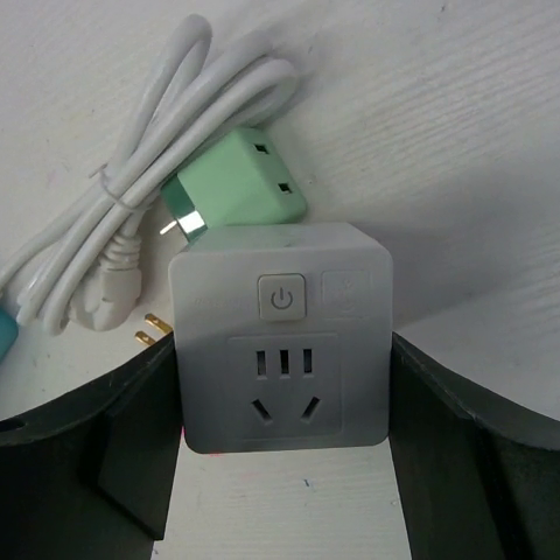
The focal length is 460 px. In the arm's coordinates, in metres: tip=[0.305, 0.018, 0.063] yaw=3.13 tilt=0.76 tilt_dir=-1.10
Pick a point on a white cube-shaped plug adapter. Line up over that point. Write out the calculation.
White cube-shaped plug adapter: pixel (284, 306)
Spot straight below the gripper: (285, 342)
Gap right in the picture ≈ 0.011 m
Gap up in the picture ≈ 0.019 m
Picture right, in the arm's axes = (cos(yaw), sin(yaw)) = (cos(3.13), sin(3.13)) = (-1.000, 0.012)
Picture up, in the arm's axes = (-sin(yaw), cos(yaw)) = (-0.012, -1.000)
Move = gap right · picture right + gap up · picture up = 0.011 · (-1.000, 0.012) + 0.019 · (-0.012, -1.000) = (-0.011, -0.019) m
Target = tip + move = (0.305, 0.018) + (-0.011, -0.019) = (0.294, -0.001) m
Distance to move = √((-0.011)² + (-0.019)²) = 0.022 m
Already lined up (within 0.02 m)? 0.022 ≥ 0.02, so no
